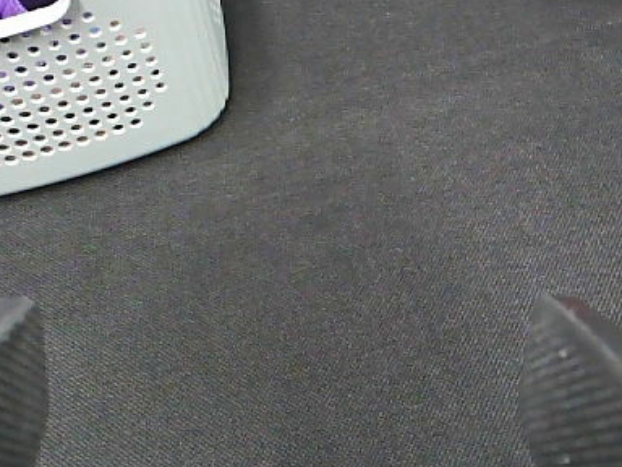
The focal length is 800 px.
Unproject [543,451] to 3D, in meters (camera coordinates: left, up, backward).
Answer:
(-0.033, -0.030, -0.119)

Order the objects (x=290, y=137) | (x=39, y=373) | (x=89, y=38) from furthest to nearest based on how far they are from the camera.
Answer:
(x=290, y=137)
(x=89, y=38)
(x=39, y=373)

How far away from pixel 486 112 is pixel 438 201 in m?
0.069

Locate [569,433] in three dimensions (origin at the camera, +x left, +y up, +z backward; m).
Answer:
(-0.034, -0.026, -0.110)

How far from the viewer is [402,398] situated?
0.371 m

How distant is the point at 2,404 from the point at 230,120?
1.251 ft

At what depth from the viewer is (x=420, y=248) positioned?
1.356 ft

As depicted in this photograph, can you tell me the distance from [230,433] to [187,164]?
0.529ft

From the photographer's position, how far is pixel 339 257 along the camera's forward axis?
41.5cm

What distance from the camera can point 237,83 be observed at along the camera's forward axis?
0.493m

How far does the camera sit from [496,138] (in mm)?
448

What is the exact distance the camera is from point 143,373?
39.1 centimetres

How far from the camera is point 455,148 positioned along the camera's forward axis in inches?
17.57

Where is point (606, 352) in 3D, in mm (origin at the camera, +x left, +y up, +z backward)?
(-36, -14, -101)

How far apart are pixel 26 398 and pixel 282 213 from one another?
1.061 feet

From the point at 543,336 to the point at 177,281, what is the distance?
318 mm

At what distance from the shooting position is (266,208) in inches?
17.22

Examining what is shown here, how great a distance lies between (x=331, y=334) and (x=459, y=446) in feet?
0.249

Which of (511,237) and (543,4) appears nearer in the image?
(511,237)

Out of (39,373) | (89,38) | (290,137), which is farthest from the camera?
(290,137)

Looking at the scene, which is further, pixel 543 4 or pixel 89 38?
pixel 543 4

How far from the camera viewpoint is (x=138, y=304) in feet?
1.353

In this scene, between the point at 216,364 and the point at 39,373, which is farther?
the point at 216,364
